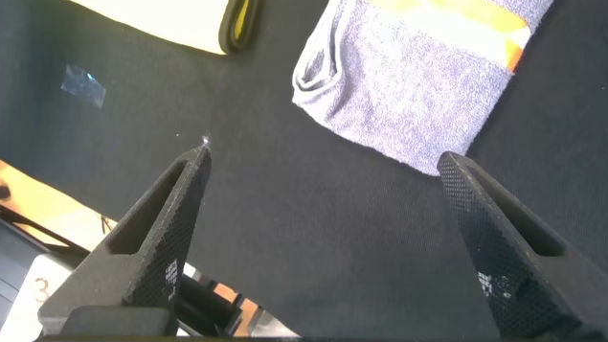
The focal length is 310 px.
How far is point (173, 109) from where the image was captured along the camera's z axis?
1.152 feet

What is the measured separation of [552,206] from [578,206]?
0.068 feet

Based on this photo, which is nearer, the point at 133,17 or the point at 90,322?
the point at 90,322

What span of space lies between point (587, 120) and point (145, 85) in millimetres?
442

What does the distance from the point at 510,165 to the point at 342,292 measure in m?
0.215

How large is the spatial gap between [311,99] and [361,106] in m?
0.043

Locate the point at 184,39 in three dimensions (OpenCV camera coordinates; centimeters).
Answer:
(-12.1, -13.3, 31.4)

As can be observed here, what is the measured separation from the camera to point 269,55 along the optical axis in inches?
12.56

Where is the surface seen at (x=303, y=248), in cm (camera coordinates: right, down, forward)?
(-0.1, 8.7, 34.9)

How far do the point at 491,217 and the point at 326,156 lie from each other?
23.8cm

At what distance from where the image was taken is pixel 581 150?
277 mm

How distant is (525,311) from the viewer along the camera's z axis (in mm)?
78

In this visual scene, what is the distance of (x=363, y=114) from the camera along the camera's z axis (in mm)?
264

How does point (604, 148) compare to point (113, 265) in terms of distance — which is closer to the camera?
point (113, 265)

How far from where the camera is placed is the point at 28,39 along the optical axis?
37.8 cm

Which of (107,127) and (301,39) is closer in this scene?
(301,39)

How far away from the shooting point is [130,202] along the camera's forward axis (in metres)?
0.387

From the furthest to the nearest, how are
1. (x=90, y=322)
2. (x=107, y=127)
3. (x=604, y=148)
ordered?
(x=107, y=127)
(x=604, y=148)
(x=90, y=322)

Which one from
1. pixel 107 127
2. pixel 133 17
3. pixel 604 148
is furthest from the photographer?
pixel 107 127

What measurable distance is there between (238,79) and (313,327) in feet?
0.968

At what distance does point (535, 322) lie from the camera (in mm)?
74

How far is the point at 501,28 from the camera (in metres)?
0.229

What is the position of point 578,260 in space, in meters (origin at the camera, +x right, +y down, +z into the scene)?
(0.069, 0.022, 0.077)
